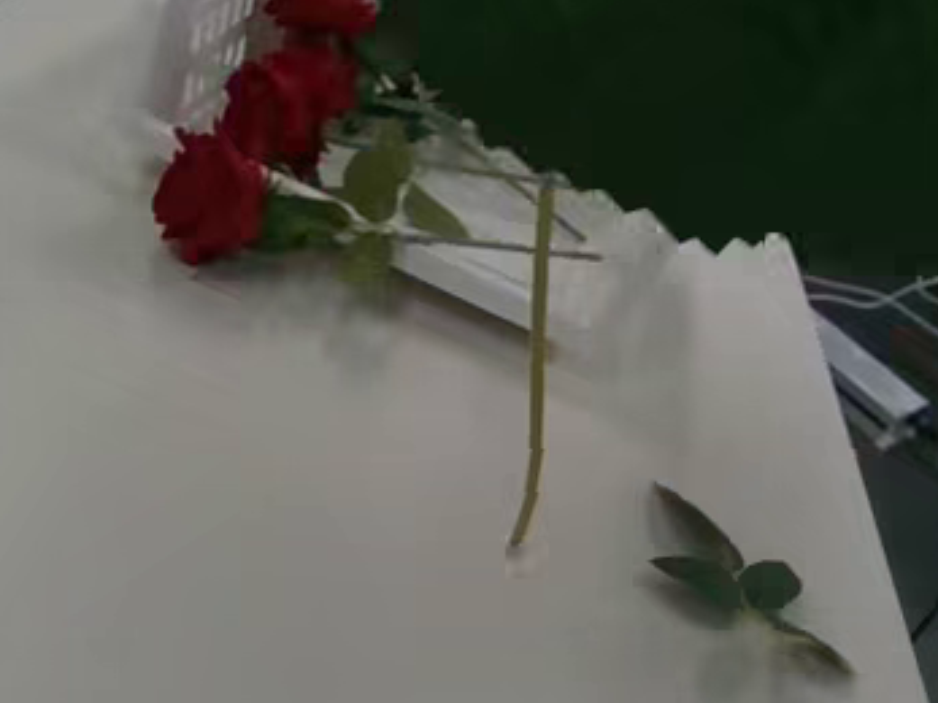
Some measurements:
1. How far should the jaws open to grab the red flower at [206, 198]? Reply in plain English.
To grasp the red flower at [206, 198], the gripper must open about 6.6 centimetres.
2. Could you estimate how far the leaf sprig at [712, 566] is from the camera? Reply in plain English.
The leaf sprig at [712, 566] sits 58.3 centimetres from the camera.
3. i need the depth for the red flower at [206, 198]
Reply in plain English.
The estimated depth of the red flower at [206, 198] from the camera is 61.7 centimetres.
